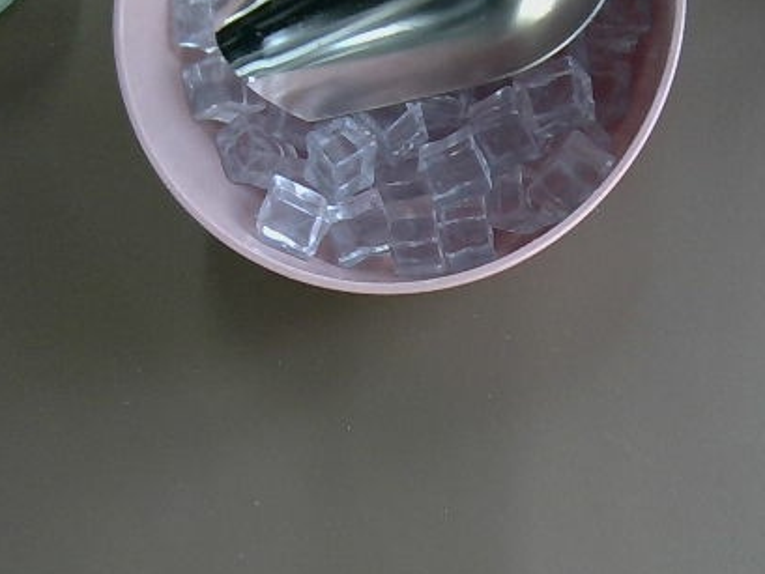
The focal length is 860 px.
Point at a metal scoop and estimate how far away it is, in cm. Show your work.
Location: (330, 36)
Endpoints: (217, 36), (573, 36)
Size in the image = 573 - 217 = 356 px
Actual size: about 13.8 cm
Depth = focal length * actual size / size in the image = 860 * 13.8 / 356 = 33.3 cm
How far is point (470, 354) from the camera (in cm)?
39.5
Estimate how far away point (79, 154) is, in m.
0.413
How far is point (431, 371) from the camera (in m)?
0.396
